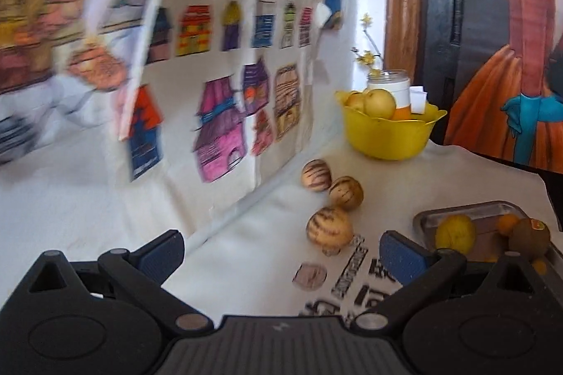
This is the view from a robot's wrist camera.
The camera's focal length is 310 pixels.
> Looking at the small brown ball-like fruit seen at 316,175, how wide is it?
That'd be about 0.044 m.
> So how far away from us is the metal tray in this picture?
The metal tray sits about 0.328 m away.
